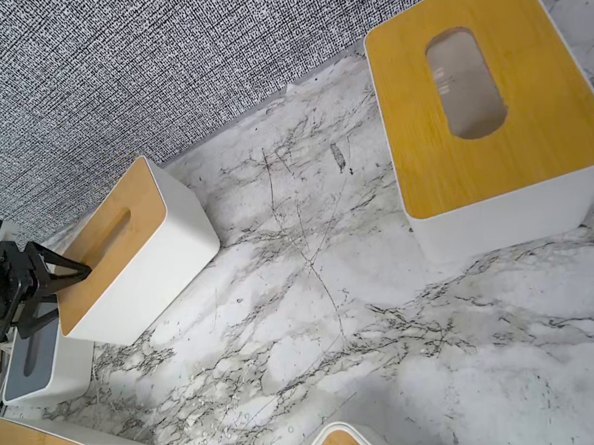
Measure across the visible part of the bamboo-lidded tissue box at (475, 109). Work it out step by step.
Physical span ≈ 22.3 cm
Edges: (419, 3), (543, 236)
Apparent span = √((543 − 419)² + (236 − 3)²) = 264 px
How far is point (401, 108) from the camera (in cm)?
30.6
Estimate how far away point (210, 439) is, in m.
0.407
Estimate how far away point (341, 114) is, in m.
0.463
